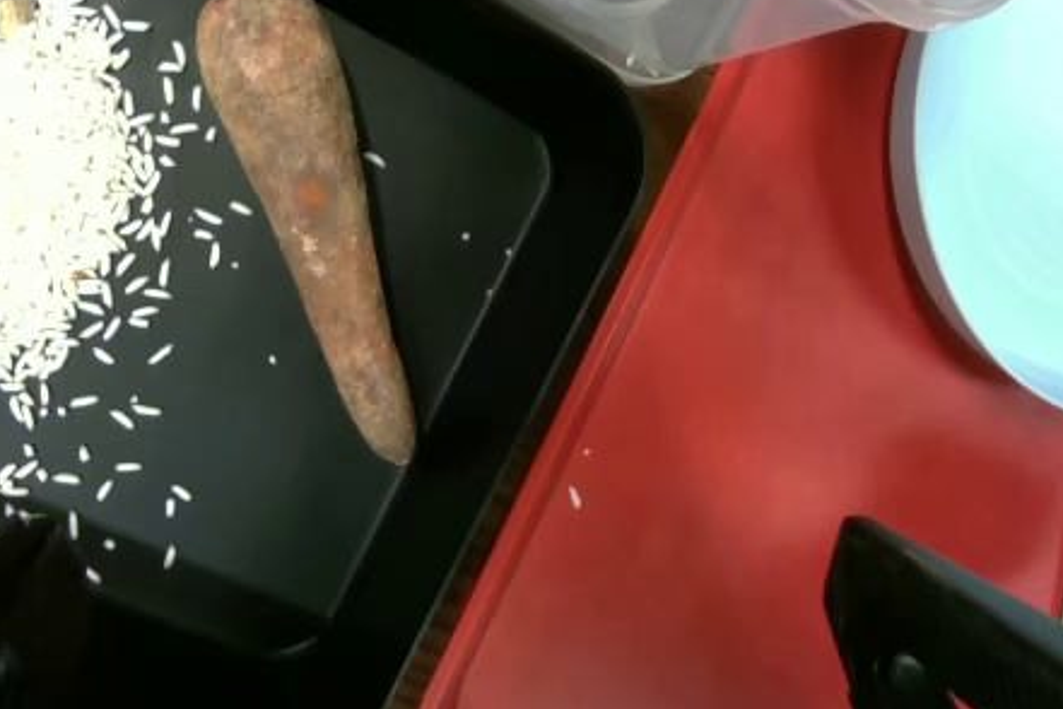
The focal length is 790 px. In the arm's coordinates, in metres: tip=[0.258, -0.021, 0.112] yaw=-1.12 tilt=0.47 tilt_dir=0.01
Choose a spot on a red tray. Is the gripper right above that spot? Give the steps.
Red tray: at (782, 408)
Spot straight below the gripper: (359, 401)
Error right in the image ≈ 0.133 m
Error up in the image ≈ -0.009 m
Image right, in the arm's axes = (cos(yaw), sin(yaw)) = (cos(-1.12), sin(-1.12)) = (0.436, -0.900)
Image up, in the arm's axes = (-sin(yaw), cos(yaw)) = (0.900, 0.436)
Move = error right × image right + error up × image up = 0.133 × (0.436, -0.900) + (-0.009) × (0.900, 0.436) = (0.050, -0.124) m
Target = tip + move = (0.258, -0.021) + (0.050, -0.124) = (0.308, -0.145) m
Distance to move = √(0.050² + (-0.124)²) = 0.134 m
Lined up (within 0.02 m)? 0.134 ≥ 0.02, so no
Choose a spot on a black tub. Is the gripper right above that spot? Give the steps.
Black tub: at (316, 534)
Spot straight below the gripper: (359, 401)
Error right in the image ≈ -0.010 m
Error up in the image ≈ -0.039 m
Image right, in the arm's axes = (cos(yaw), sin(yaw)) = (cos(-1.12), sin(-1.12)) = (0.436, -0.900)
Image up, in the arm's axes = (-sin(yaw), cos(yaw)) = (0.900, 0.436)
Move = error right × image right + error up × image up = -0.010 × (0.436, -0.900) + (-0.039) × (0.900, 0.436) = (-0.039, -0.008) m
Target = tip + move = (0.258, -0.021) + (-0.039, -0.008) = (0.219, -0.029) m
Distance to move = √((-0.039)² + (-0.008)²) = 0.040 m
Lined up (within 0.02 m)? 0.040 ≥ 0.02, so no
